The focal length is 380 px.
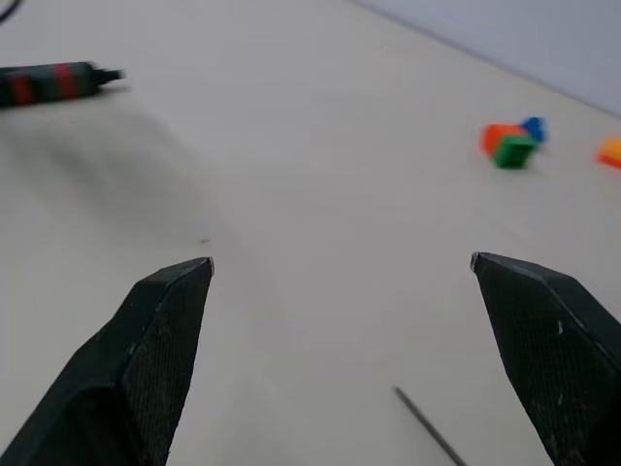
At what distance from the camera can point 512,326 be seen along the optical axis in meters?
0.08

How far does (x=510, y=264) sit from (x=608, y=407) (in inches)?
1.38

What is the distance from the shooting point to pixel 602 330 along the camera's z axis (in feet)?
0.20

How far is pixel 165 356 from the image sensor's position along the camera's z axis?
7.0 cm

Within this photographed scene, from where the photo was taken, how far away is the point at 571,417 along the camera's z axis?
0.06 meters

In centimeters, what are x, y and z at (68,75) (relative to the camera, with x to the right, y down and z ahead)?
(-23.8, -15.9, 37.8)

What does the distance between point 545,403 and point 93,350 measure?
81mm

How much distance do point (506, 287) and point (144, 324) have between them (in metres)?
0.08

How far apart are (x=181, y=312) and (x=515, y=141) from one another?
1.372 ft

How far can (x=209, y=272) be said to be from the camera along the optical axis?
3.97 inches

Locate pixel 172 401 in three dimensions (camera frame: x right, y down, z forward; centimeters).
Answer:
(-2.6, 3.3, 7.3)

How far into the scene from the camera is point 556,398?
0.07 m

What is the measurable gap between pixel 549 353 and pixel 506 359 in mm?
16

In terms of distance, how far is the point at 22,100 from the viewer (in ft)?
1.22

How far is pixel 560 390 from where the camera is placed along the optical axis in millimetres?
67

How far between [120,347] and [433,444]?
174mm

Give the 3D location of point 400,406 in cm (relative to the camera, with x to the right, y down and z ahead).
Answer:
(5.0, 9.0, 19.7)

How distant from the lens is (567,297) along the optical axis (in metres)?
0.07
